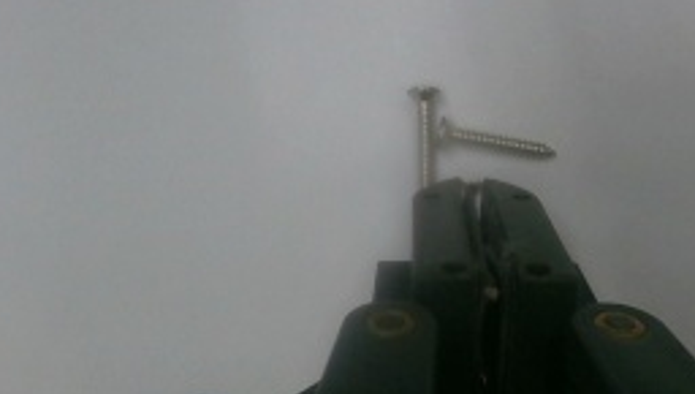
Relative to the camera, the point at <324, 175> sits at a depth of 5.0 inches.
From the lens, the point at <519, 384> is about 3.0 inches away.
The direct distance between the point at <82, 251> and the point at <188, 357> works out to 1.3 inches.
The point at <294, 197> is at a depth of 5.0 inches.
The point at <188, 357> appears at a camera distance of 4.9 inches.
